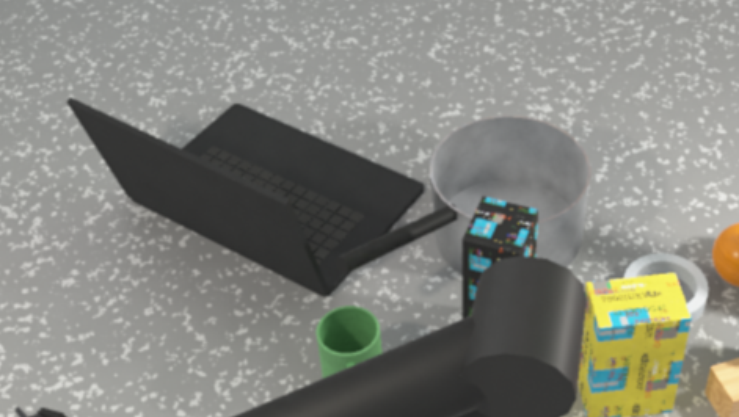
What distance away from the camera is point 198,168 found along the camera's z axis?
1.335 m

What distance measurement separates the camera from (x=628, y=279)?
1215 millimetres

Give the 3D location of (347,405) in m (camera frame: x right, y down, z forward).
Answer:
(-0.017, 0.159, 0.935)

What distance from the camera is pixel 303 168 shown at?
159.7cm

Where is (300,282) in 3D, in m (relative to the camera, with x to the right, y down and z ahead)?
(-0.086, 0.093, 1.454)

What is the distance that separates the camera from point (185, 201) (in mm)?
1457

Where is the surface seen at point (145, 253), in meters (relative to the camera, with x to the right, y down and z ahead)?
(-0.292, 0.058, 1.519)

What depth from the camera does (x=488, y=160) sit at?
1.542 meters

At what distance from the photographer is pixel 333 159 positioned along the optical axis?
1606 millimetres

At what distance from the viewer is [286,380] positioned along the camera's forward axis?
1361 mm

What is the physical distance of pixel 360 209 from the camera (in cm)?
153.4

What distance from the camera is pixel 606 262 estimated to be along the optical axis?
145.7 centimetres
